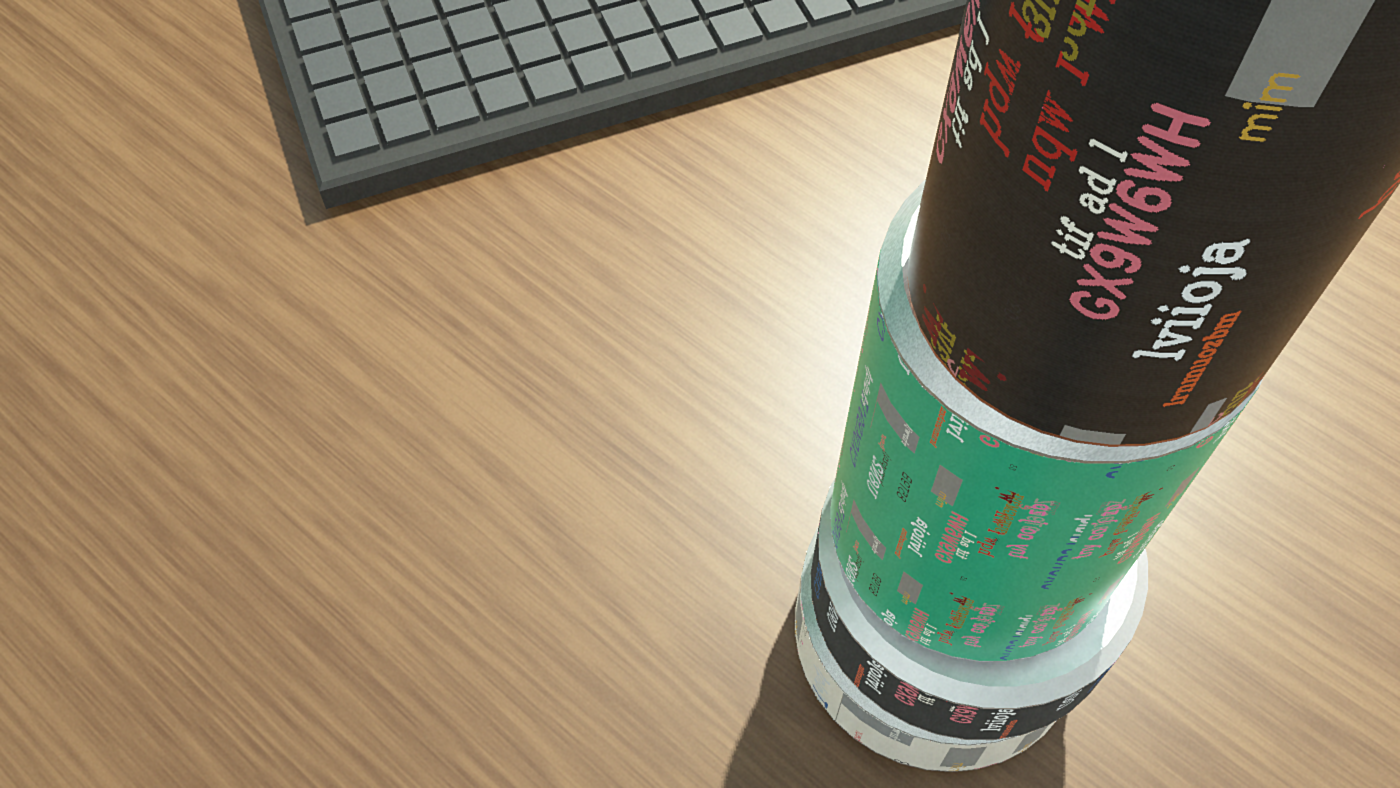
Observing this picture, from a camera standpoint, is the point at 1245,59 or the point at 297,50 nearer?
the point at 1245,59

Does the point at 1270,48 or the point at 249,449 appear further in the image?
the point at 249,449

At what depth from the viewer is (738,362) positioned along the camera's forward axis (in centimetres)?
44.5

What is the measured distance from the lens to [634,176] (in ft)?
1.601

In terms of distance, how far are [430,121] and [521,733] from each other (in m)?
0.231

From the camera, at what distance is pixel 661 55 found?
0.497 metres

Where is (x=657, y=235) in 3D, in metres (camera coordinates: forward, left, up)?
(0.474, 0.015, 0.058)

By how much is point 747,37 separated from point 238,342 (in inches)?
8.69

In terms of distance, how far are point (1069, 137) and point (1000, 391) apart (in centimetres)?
5.9

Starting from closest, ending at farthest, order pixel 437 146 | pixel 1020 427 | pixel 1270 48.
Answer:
pixel 1270 48 → pixel 1020 427 → pixel 437 146

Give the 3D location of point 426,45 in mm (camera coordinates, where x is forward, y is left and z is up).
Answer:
(500, 105, 134)

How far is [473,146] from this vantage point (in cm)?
47.9

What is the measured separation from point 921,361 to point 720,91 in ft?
0.969

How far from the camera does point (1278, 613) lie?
15.68 inches

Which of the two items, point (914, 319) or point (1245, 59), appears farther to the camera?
point (914, 319)

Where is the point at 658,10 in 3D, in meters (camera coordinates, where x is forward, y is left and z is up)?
(0.510, 0.016, 0.150)

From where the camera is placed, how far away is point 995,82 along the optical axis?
0.575 feet

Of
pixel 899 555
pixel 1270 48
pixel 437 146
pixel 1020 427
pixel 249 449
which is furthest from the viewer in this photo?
pixel 437 146

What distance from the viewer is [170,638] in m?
0.393

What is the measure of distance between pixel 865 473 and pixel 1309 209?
129mm

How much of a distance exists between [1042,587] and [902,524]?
0.105 feet

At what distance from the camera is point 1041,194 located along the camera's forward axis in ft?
0.584

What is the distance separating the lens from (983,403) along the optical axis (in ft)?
0.749
